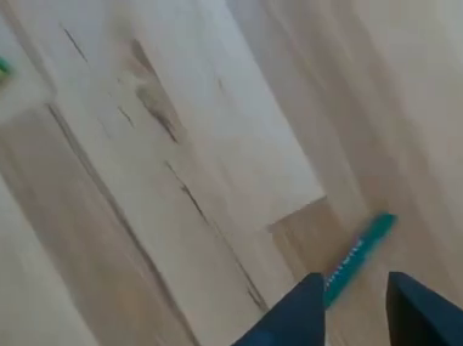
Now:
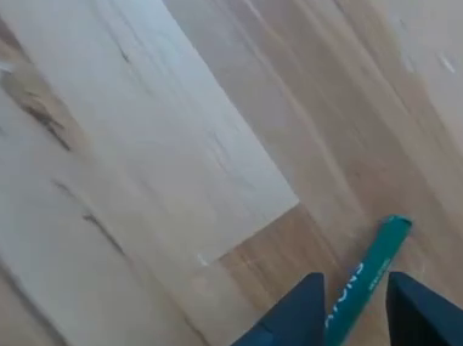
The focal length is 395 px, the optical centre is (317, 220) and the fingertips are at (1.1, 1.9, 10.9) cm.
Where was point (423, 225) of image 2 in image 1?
[403, 217]
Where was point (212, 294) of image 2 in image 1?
[262, 253]
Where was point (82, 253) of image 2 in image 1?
[177, 214]
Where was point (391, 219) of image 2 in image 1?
[383, 213]
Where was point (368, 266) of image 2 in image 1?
[365, 242]
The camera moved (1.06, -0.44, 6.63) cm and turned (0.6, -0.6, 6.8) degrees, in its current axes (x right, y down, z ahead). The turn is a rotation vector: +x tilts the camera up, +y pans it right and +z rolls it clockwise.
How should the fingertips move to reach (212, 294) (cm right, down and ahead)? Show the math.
Match in image 1: (262, 253)
Lens distortion: small
With the camera's turn undone = (262, 253) rotated by (-0.6, 0.6, -6.8) degrees = (271, 263)
Shift in x = 271 − 212 = 59 px
Pixels from centre = 271 − 317 = -46 px
Depth = (focal length × move right − pixels from centre × move ahead) ÷ shift = (395 × 1.06 − (-46) × 6.63) ÷ 59 = (418.7 − (-304.98)) ÷ 59 = 723.68 ÷ 59 = 12.3 cm
Right of the camera = (x − centre x) × depth ÷ focal length = (212 − 317) × 12.3 ÷ 395 = -3.3 cm
Down from the camera = (y − centre y) × depth ÷ focal length = (294 − 220) × 12.3 ÷ 395 = 2.3 cm
Offset = (right, down, depth) − fingertips = (-3.3, 2.3, 12.3) − (1.1, 1.9, 10.9) = (-4.4, 0.4, 1.4) cm
Between the fingers? maybe
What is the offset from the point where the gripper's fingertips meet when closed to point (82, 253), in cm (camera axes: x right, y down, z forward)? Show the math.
Match in image 1: (177, 214)
Lens distortion: small
With the camera's turn undone = (177, 214) rotated by (-0.6, 0.6, -6.8) degrees = (182, 234)
Shift in x = 182 − 82 = 100 px
Pixels from centre = 182 − 317 = -135 px
Depth = (focal length × move right − pixels from centre × move ahead) ÷ shift = (395 × 1.06 − (-135) × 6.63) ÷ 100 = (418.7 − (-895.05)) ÷ 100 = 1313.75 ÷ 100 = 13.1 cm
Right of the camera = (x − centre x) × depth ÷ focal length = (82 − 317) × 13.1 ÷ 395 = -7.8 cm
Down from the camera = (y − centre y) × depth ÷ focal length = (253 − 220) × 13.1 ÷ 395 = 1.1 cm
Offset = (right, down, depth) − fingertips = (-7.8, 1.1, 13.1) − (1.1, 1.9, 10.9) = (-8.9, -0.8, 2.2) cm
Between the fingers? no
